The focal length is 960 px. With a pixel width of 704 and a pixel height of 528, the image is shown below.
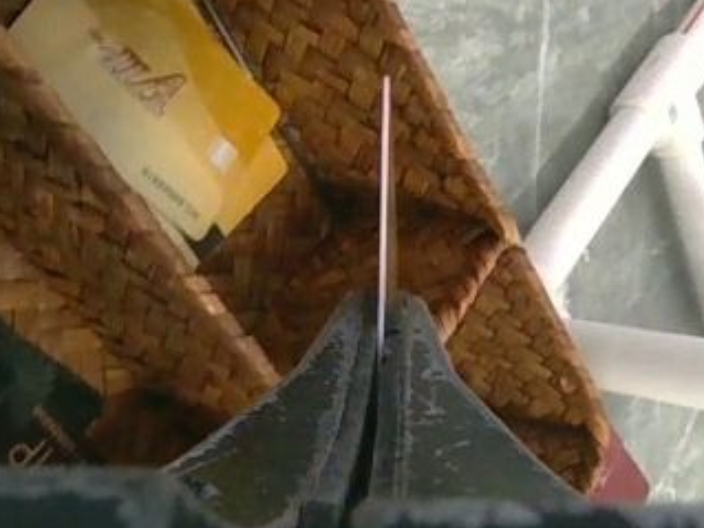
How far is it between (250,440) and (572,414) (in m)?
0.286

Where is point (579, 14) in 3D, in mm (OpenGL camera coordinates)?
(114, 125, -463)

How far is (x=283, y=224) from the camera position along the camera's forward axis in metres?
0.333

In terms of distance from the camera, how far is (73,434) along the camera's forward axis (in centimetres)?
28.1

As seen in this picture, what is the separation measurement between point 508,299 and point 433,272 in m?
0.042

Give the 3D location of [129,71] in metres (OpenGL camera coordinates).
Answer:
(-0.064, 0.056, -0.279)

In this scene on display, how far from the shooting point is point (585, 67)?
471 millimetres

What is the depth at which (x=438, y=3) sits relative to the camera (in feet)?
1.269

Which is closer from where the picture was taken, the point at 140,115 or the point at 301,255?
the point at 140,115

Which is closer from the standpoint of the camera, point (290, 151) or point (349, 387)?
point (349, 387)

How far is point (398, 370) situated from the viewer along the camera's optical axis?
109mm

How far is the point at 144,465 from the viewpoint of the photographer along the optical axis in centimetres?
29.8

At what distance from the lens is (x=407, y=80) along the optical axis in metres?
0.269

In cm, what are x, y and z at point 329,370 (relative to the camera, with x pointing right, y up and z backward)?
(-0.2, -1.2, -10.9)

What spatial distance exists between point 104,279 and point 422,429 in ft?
0.551

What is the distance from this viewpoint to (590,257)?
485 millimetres

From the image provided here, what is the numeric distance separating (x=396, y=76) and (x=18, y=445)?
0.470ft

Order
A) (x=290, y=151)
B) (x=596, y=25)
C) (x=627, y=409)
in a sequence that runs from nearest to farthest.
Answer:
1. (x=290, y=151)
2. (x=596, y=25)
3. (x=627, y=409)

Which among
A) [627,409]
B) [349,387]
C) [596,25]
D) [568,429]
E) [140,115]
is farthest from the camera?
[627,409]

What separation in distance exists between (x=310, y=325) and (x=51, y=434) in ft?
0.282

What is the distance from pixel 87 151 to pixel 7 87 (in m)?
0.019

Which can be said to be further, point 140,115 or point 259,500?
point 140,115

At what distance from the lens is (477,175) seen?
0.286 metres
